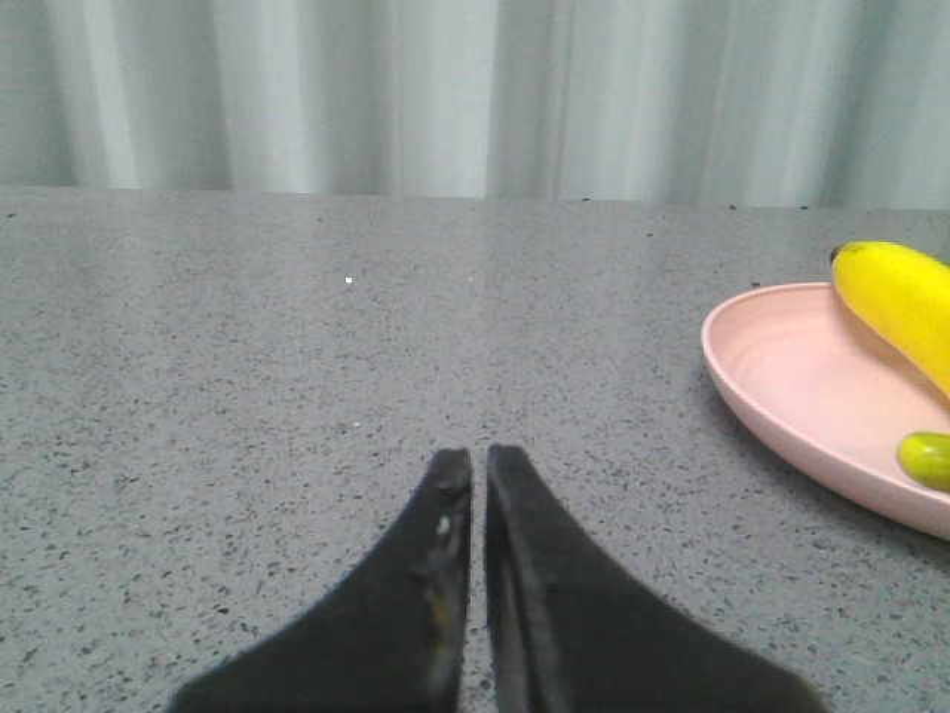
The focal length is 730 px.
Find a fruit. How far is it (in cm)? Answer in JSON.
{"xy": [922, 452], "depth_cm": 22.5}
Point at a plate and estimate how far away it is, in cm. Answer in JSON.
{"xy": [812, 382], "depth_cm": 34.3}
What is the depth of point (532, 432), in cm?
29.9
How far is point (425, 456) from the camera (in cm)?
28.1
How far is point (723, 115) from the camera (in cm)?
63.0
